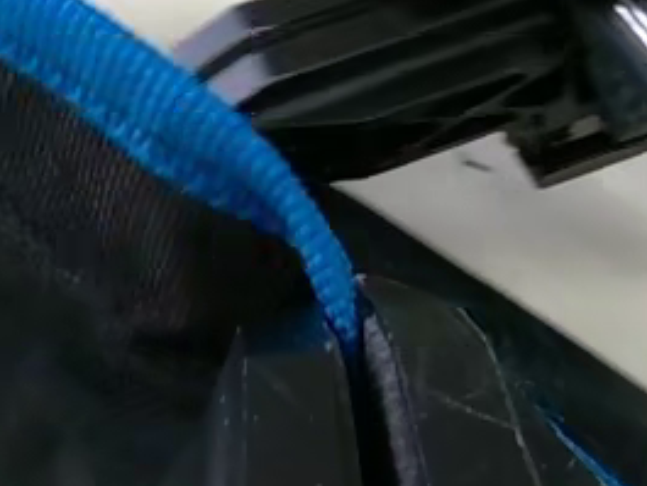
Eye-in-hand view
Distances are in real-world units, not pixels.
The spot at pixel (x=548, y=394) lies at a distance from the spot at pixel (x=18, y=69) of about 9cm.
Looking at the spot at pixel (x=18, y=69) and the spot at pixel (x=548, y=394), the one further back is the spot at pixel (x=548, y=394).
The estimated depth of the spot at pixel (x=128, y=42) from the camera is 9cm.
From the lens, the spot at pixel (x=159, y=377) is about 10cm away.
